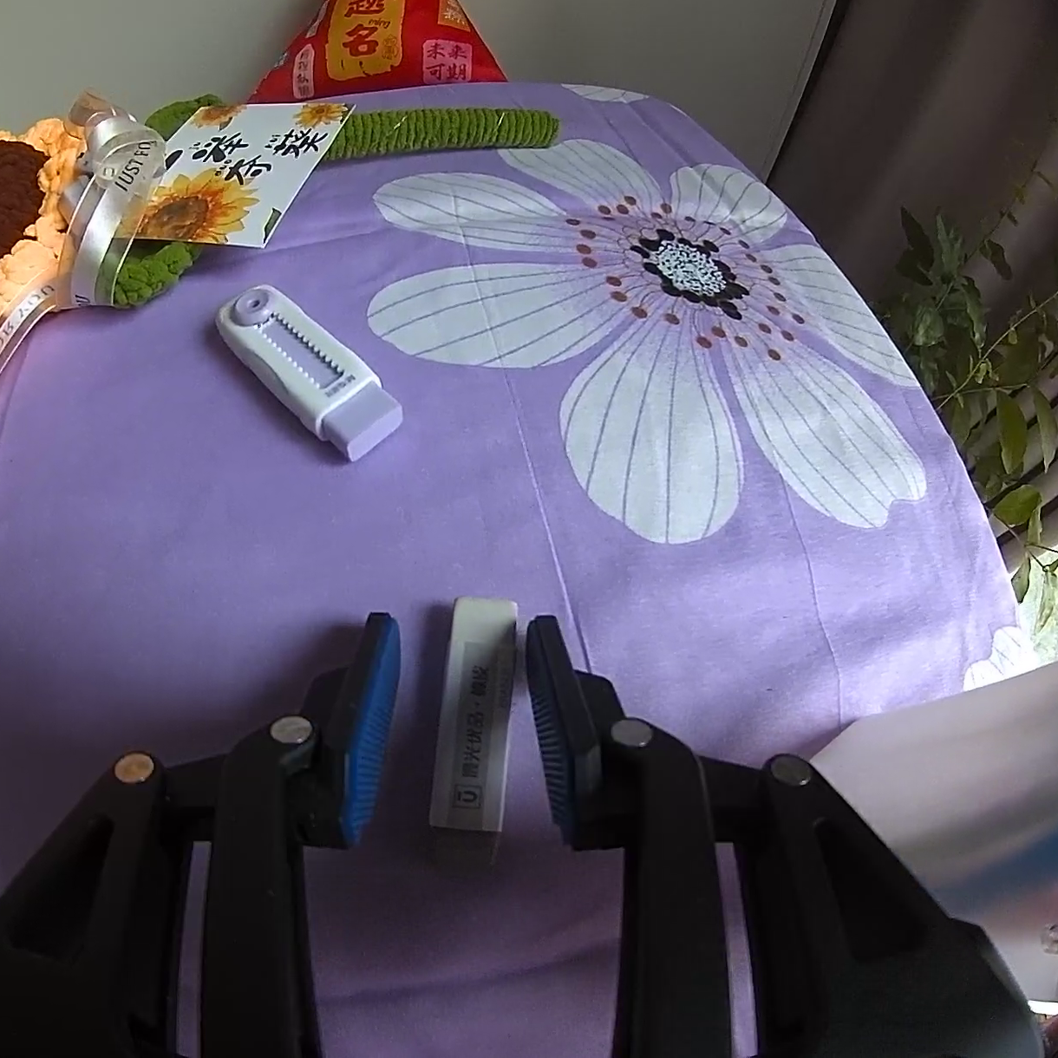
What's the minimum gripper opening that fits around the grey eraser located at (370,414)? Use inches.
Best guess: 0.6in.
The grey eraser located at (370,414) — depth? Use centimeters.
14.1cm or so.
